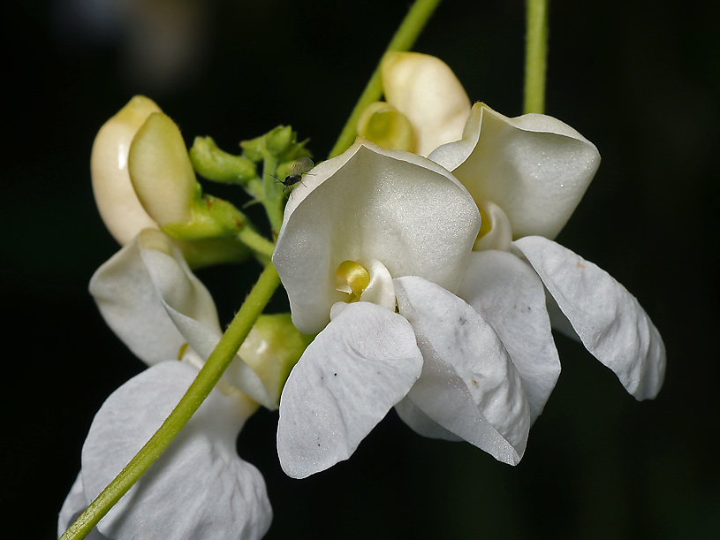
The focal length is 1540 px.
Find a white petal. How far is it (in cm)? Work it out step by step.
Location: (372, 226)
Edges: (274, 261), (466, 193)
Size in pixels = sqrt((466 - 274)**2 + (261 - 193)**2) = 204 px
Physical size ~ 1.3 cm
Depth = focal length * physical size / size in pixels = 1540 * 1.3 / 204 = 9.8 cm
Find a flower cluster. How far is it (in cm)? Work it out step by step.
Location: (356, 284)
Edges: (90, 429), (596, 169)
Size in pixels = sqrt((596 - 90)**2 + (429 - 169)**2) = 569 px
Physical size ~ 3.8 cm
Depth = focal length * physical size / size in pixels = 1540 * 3.8 / 569 = 10.3 cm
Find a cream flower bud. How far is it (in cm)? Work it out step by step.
Location: (117, 171)
Edges: (117, 240), (131, 99)
Size in pixels = sqrt((131 - 117)**2 + (240 - 99)**2) = 142 px
Physical size ~ 1.0 cm
Depth = focal length * physical size / size in pixels = 1540 * 1.0 / 142 = 10.8 cm
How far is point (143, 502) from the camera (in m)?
0.100
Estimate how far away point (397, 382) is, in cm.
9.2
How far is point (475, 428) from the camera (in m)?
0.096
